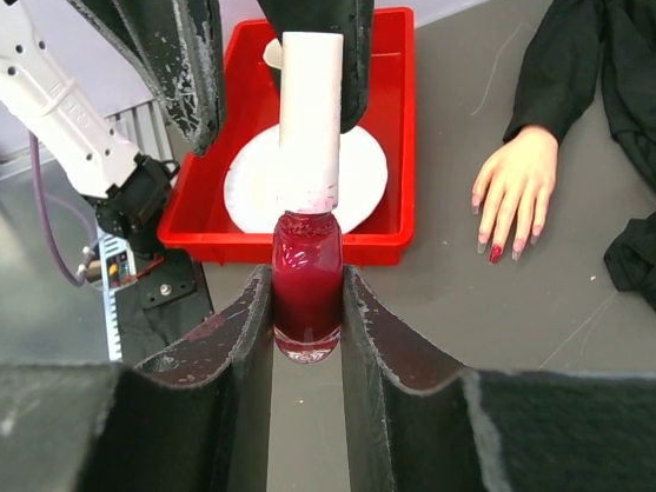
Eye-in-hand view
**Question:** Would you mind estimating how wide the bottle at (x=307, y=251) is?
**Answer:** 1.6 cm

**Question:** How long would the bottle at (x=307, y=251) be if I held it up to a ruler?
**Answer:** 8.9 cm

**Question:** What distance separates the red tray at (x=384, y=235) from the camera?
**Answer:** 48.0 cm

**Question:** Looking at this photo, what's the depth of the bottle at (x=307, y=251)?
**Answer:** 11.9 cm

